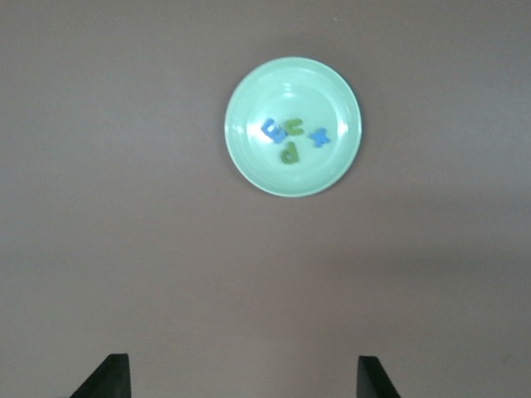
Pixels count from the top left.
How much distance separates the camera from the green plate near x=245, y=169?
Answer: Approx. 59.0 cm.
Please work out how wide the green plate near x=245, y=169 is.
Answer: Approx. 20.3 cm.
